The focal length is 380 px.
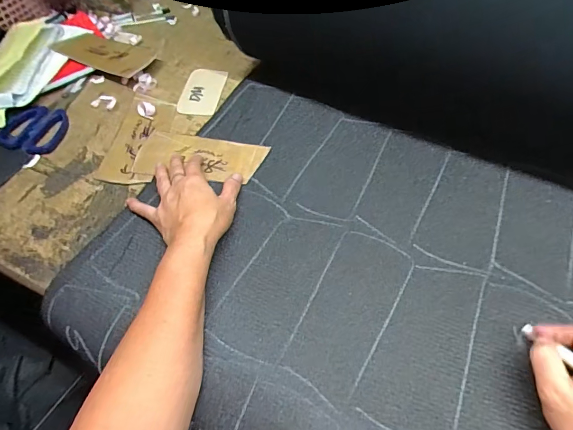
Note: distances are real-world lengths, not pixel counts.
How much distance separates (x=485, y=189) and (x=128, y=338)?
0.406 m

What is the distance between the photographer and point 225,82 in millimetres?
566

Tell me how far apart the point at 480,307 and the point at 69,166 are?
19.58 inches

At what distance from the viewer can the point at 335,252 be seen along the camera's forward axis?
40.3 cm

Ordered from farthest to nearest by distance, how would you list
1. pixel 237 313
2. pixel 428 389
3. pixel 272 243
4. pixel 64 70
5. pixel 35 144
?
pixel 64 70 → pixel 35 144 → pixel 272 243 → pixel 237 313 → pixel 428 389

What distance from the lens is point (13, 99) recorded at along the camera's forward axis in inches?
20.04

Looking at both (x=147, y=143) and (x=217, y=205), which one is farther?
(x=147, y=143)

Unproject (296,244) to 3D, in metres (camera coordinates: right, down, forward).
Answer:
(0.011, 0.032, 0.409)

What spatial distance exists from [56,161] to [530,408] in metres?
0.568

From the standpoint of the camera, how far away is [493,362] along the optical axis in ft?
1.103

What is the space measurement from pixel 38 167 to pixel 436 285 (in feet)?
1.606

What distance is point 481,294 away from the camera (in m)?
0.368

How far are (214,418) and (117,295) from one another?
15.1cm

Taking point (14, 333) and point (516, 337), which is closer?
point (516, 337)

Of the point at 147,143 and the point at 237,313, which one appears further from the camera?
the point at 147,143

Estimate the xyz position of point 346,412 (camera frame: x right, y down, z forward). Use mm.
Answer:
(50, 165, 316)

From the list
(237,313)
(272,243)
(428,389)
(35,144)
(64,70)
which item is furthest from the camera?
(64,70)

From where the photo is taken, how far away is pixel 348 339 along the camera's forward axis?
0.351 metres

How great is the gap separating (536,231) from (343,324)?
9.22 inches

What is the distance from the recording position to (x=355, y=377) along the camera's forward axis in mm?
332

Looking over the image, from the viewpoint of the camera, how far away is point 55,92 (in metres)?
0.545

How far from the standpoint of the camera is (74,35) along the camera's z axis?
23.61 inches

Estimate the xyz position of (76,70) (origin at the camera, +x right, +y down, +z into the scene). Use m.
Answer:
(-0.322, -0.221, 0.575)
